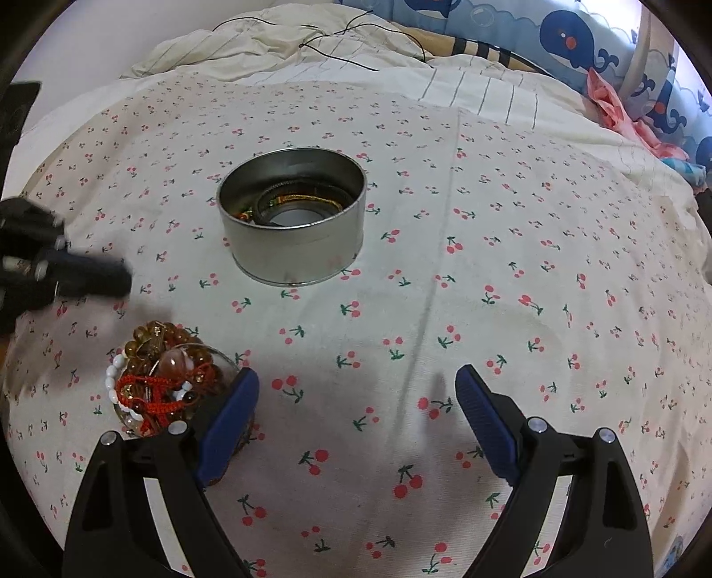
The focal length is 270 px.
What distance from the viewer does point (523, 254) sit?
17.8cm

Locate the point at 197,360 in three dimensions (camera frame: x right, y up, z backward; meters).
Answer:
(-0.089, -0.035, -0.132)

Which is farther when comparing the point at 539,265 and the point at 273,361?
the point at 539,265

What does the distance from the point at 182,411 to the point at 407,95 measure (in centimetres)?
53.9

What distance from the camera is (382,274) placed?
171mm

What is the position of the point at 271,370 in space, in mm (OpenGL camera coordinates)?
(-46, -38, -138)

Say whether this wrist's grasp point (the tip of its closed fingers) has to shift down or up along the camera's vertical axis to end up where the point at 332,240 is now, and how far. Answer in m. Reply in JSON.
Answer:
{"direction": "up", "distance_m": 0.069}

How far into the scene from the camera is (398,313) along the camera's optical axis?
154 mm

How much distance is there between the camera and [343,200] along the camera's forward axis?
0.200 metres

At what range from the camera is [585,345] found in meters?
0.137

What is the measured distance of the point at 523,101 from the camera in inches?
14.27

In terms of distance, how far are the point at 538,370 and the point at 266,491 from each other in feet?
0.526

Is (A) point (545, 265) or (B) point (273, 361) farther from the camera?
(A) point (545, 265)

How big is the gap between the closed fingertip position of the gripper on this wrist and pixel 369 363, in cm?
1.2

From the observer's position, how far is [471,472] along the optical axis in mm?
105

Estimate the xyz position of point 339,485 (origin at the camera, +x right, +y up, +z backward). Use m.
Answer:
(-0.008, -0.087, -0.106)

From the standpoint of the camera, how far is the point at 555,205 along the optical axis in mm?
219

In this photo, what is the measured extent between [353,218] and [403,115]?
0.872ft

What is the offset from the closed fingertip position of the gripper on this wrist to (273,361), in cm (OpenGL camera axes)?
(-4.7, 0.2, -1.2)

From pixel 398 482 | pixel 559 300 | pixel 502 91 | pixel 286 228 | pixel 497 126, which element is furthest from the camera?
pixel 502 91

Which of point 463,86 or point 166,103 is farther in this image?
point 463,86

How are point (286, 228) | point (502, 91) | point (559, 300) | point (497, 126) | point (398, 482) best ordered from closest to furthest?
point (398, 482), point (286, 228), point (559, 300), point (497, 126), point (502, 91)

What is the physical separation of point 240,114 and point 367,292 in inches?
13.70

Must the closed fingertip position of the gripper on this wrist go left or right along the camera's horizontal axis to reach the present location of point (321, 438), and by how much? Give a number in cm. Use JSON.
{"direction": "left", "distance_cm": 1.9}

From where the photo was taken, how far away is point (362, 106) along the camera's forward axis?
1.055 feet

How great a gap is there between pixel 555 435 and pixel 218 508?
147 millimetres

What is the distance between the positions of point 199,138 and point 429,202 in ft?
0.970
